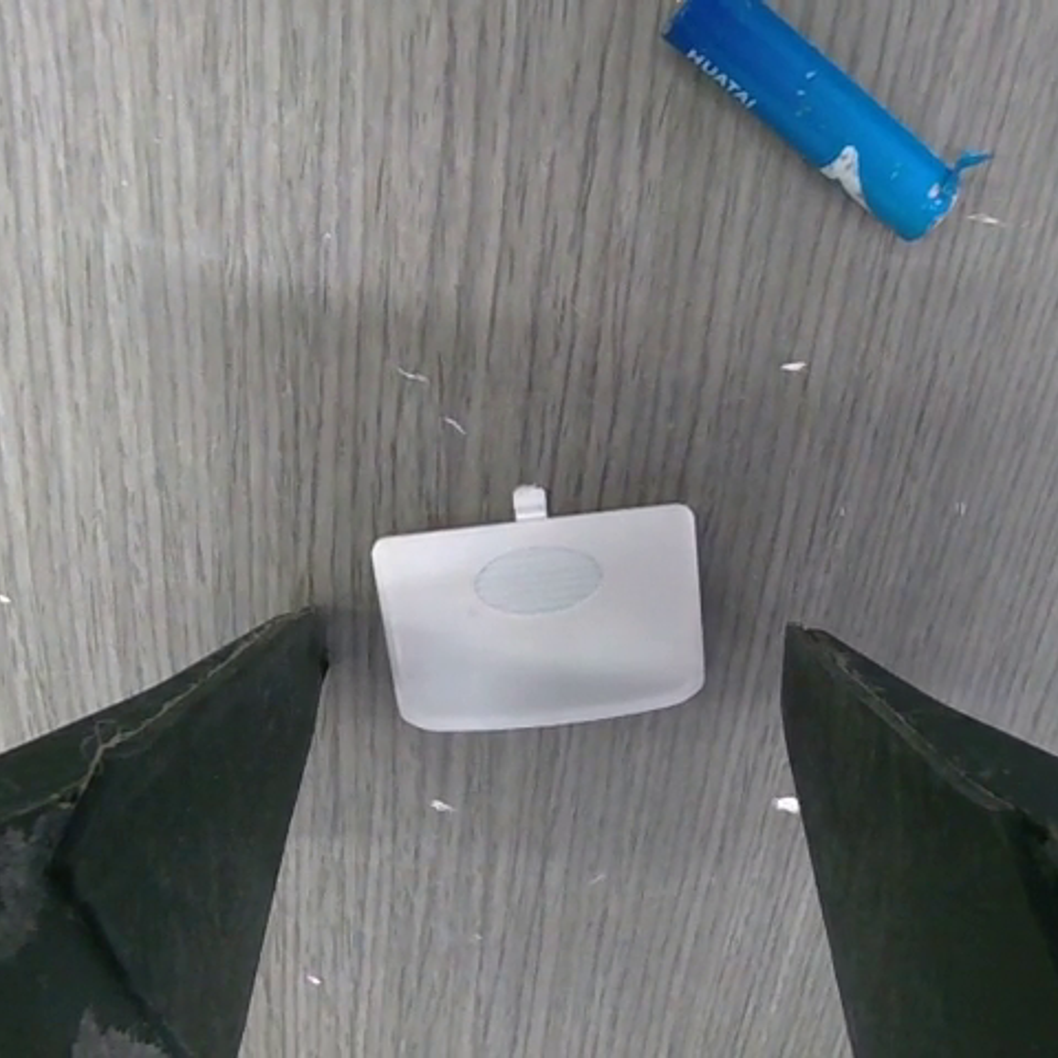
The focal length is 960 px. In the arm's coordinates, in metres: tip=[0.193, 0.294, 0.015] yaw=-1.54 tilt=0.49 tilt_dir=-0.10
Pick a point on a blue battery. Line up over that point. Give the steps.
Blue battery: at (750, 54)
Going straight down, the gripper lands at: (545, 640)
Error right in the picture ≈ 0.024 m
Error up in the picture ≈ 0.082 m
Picture right, in the arm's axes = (cos(yaw), sin(yaw)) = (cos(-1.54), sin(-1.54)) = (0.031, -1.000)
Picture up, in the arm's axes = (-sin(yaw), cos(yaw)) = (1.000, 0.031)
Move = error right × picture right + error up × picture up = 0.024 × (0.031, -1.000) + 0.082 × (1.000, 0.031) = (0.083, -0.021) m
New position = tip + move = (0.193, 0.294) + (0.083, -0.021) = (0.276, 0.273) m
Distance to move = √(0.083² + (-0.021)²) = 0.086 m
Lined up before moving (within 0.02 m)? 0.086 ≥ 0.02, so no
